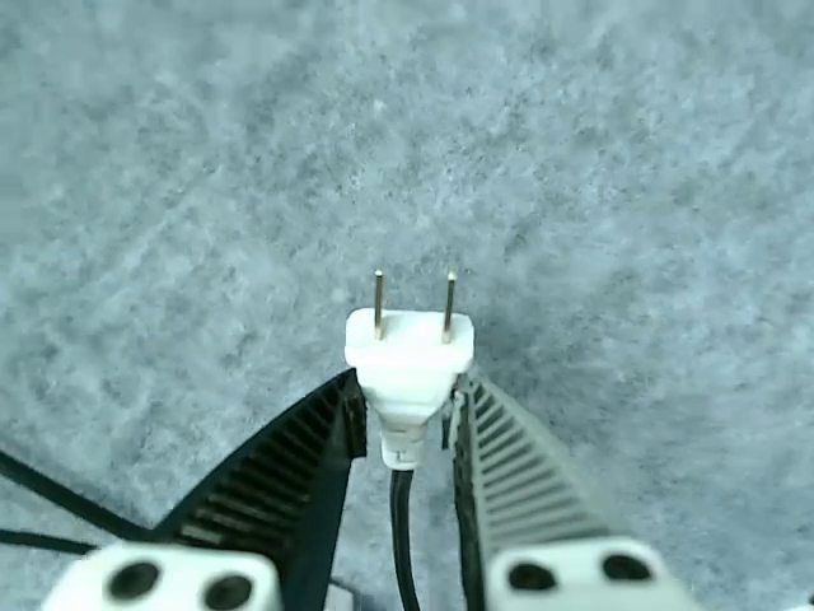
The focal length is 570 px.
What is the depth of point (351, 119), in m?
0.132
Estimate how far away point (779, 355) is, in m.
0.142
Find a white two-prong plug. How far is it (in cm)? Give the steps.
Pixel: (408, 355)
Opposite edges: (356, 370), (463, 372)
Size in the image = √((463 - 356)² + (372 - 370)²) = 107 px
True size ≈ 2.2 cm
Distance = focal length · true size / size in the image = 570 · 2.2 / 107 = 11.7 cm
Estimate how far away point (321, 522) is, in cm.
9.6
